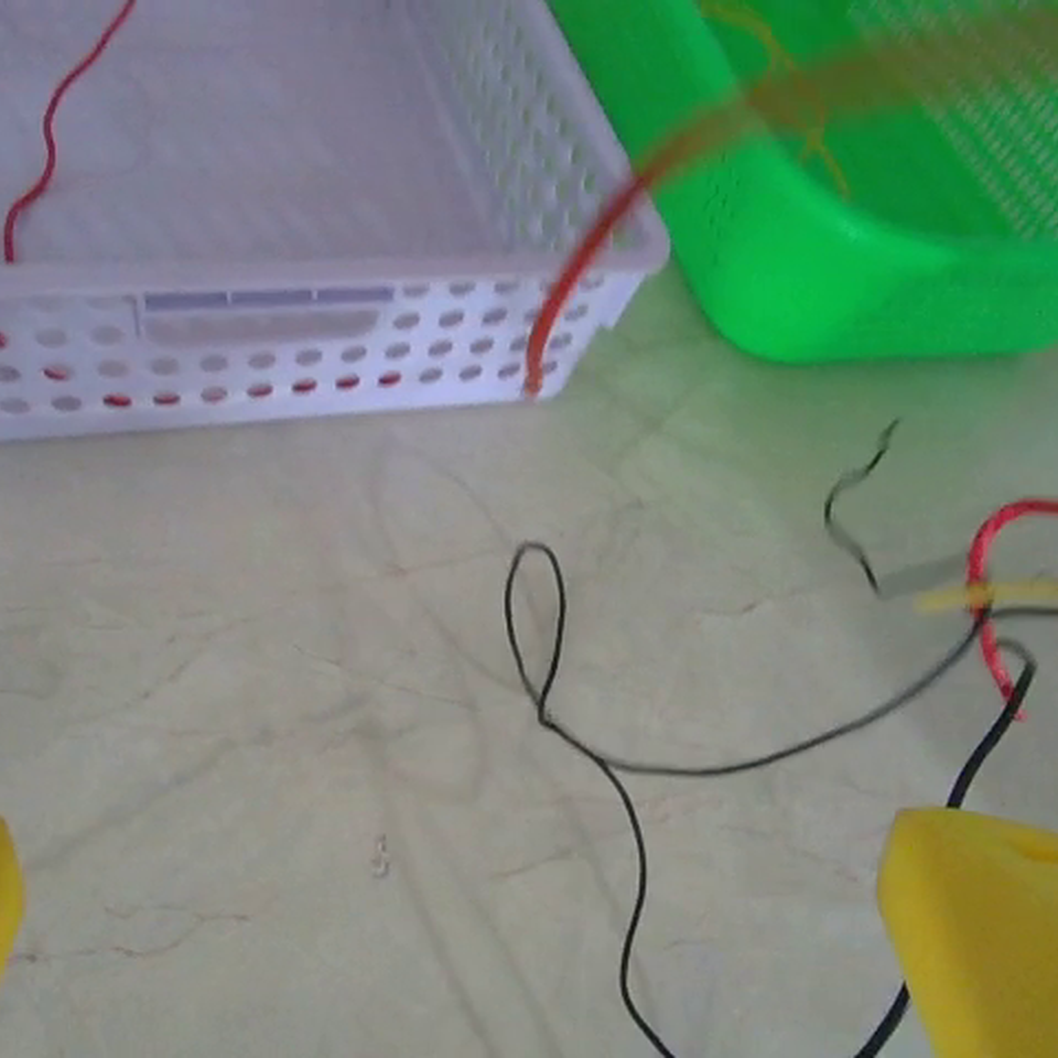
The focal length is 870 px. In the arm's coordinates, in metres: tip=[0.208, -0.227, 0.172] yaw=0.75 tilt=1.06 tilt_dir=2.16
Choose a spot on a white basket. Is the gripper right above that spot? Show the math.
White basket: at (314, 208)
Spot straight below the gripper: (287, 999)
Error right in the image ≈ -0.016 m (measured parallel to the ground, though from here the point appears right of the landing spot)
Error up in the image ≈ 0.294 m
Image right, in the arm's axes = (cos(yaw), sin(yaw)) = (cos(0.75), sin(0.75)) = (0.732, 0.682)
Image up, in the arm's axes = (-sin(yaw), cos(yaw)) = (-0.682, 0.732)
Move = error right × image right + error up × image up = -0.016 × (0.732, 0.682) + 0.294 × (-0.682, 0.732) = (-0.212, 0.204) m
New position = tip + move = (0.208, -0.227) + (-0.212, 0.204) = (-0.004, -0.023) m
Length of the move = √((-0.212)² + 0.204²) = 0.294 m
Lined up (within 0.02 m)? 0.294 ≥ 0.02, so no
